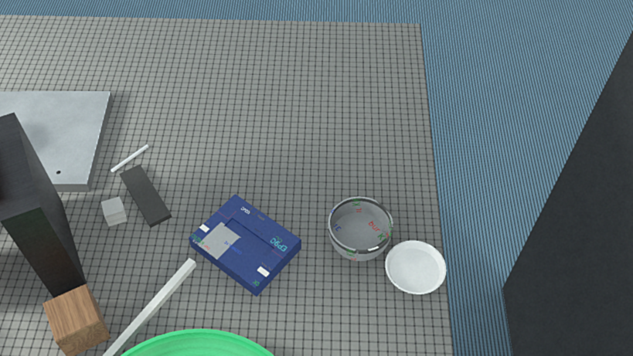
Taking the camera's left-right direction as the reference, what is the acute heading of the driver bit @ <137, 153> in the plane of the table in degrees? 47 deg
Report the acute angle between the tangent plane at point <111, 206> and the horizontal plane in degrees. 0 deg
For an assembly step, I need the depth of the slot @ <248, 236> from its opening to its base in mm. 3 millimeters
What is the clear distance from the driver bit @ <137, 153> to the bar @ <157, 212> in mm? 11 millimeters
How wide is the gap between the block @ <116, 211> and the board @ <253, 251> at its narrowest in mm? 80 millimeters
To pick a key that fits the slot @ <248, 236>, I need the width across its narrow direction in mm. 13 millimeters
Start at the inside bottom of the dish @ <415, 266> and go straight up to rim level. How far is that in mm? 7 millimeters
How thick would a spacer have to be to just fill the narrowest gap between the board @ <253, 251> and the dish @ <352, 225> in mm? 30 millimeters
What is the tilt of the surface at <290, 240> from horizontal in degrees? 0 deg
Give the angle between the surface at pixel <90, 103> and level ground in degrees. 0 deg
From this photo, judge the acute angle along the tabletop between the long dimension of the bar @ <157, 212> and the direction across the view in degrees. 57 deg
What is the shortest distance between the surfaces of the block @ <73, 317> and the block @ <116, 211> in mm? 90 millimeters
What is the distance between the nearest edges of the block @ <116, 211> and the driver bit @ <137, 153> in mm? 51 millimeters
